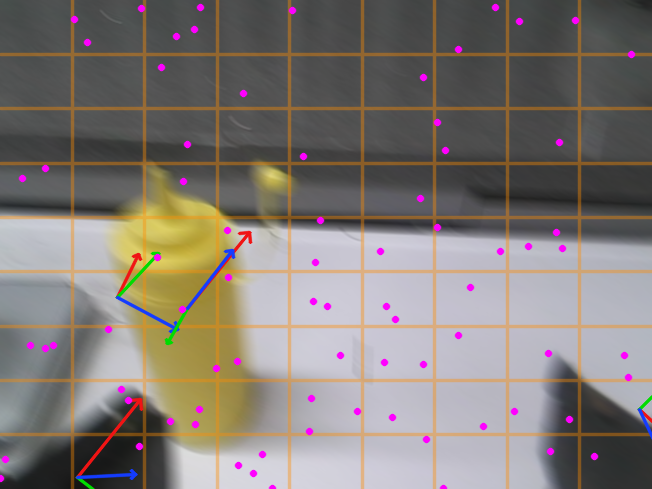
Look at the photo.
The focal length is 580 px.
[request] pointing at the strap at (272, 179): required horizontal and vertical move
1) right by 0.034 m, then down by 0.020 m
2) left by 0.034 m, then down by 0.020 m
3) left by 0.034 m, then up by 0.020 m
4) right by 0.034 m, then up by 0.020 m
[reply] 3
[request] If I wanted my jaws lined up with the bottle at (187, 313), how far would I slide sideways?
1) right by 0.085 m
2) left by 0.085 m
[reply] 2
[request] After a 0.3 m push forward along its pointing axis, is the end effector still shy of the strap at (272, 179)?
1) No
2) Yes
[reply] 1
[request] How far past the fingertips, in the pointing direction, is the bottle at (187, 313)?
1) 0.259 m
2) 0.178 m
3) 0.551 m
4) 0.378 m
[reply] 2
